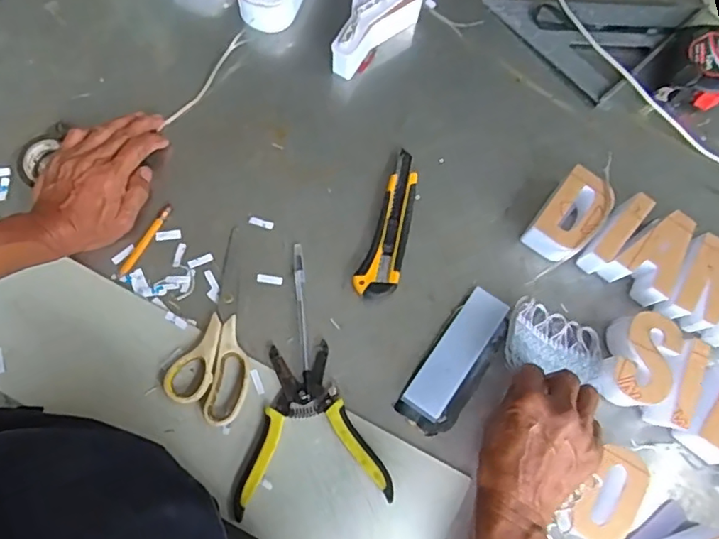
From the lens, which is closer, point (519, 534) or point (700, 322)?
point (519, 534)

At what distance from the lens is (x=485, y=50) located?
647mm

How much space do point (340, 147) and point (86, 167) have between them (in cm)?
25.0

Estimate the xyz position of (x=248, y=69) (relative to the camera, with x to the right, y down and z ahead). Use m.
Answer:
(-0.124, -0.223, 0.638)

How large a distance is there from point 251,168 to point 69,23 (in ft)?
0.865

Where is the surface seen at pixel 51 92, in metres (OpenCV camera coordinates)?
(-0.327, -0.187, 0.600)

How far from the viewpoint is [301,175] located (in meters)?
0.599

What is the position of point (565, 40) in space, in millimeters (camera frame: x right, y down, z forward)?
(231, -257, 653)

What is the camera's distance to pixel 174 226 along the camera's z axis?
575 mm

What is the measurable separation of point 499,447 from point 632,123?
413 millimetres

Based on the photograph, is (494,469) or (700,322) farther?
(700,322)

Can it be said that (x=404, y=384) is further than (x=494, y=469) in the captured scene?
Yes

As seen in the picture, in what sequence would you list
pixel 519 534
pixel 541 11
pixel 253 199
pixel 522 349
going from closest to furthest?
pixel 519 534 < pixel 522 349 < pixel 253 199 < pixel 541 11

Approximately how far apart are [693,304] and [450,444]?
263 millimetres

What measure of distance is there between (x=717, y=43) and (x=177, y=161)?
0.590 m

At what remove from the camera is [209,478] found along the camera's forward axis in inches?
20.31

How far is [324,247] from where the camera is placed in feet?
1.882

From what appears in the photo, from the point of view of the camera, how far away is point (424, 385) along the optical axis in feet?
1.785

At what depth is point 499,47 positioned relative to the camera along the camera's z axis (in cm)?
64.7

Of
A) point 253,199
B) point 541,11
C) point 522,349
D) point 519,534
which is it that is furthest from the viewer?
point 541,11

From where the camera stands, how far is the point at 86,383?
52.7cm

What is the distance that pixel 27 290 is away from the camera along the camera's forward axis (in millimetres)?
548

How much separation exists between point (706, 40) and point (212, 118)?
534mm
